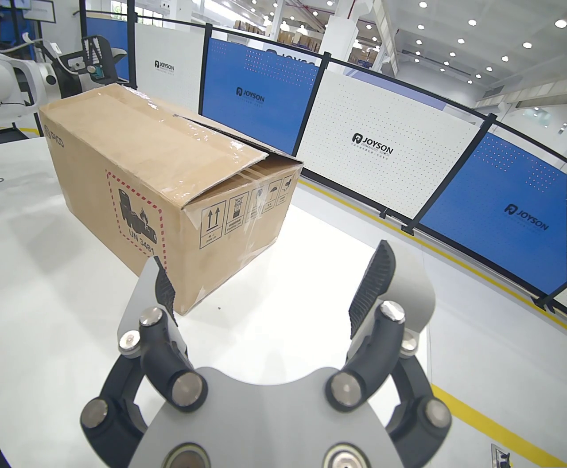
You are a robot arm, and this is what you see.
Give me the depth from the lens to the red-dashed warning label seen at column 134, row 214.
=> About 0.220 m.
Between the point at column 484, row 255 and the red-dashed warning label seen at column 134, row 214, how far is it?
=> About 2.954 m.
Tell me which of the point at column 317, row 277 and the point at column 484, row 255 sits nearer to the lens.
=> The point at column 317, row 277.
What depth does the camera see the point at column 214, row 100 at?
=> About 2.667 m.
